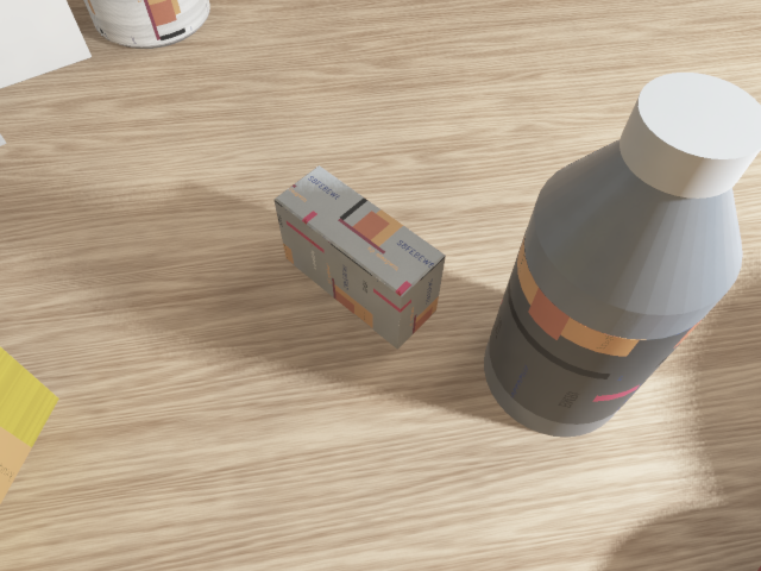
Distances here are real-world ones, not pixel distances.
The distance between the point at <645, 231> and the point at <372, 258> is 0.109 m.
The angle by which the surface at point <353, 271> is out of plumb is 0 deg.
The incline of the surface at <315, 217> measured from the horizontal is 0 deg.
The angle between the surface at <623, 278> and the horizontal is 59 deg.
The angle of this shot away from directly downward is 33 deg.
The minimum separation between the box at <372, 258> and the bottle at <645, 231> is 0.027 m.
